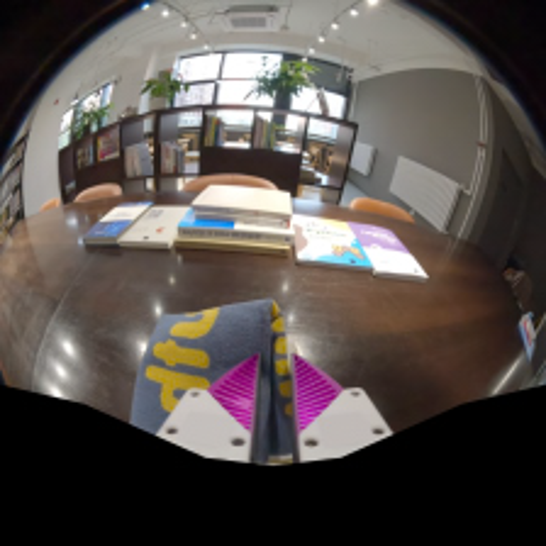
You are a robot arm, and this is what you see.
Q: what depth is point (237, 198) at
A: The distance between the lens and point (237, 198) is 1.6 ft.
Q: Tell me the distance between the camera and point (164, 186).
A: Point (164, 186) sits 5.1 ft from the camera.
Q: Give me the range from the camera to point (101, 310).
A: The photo places point (101, 310) at a depth of 0.9 ft.
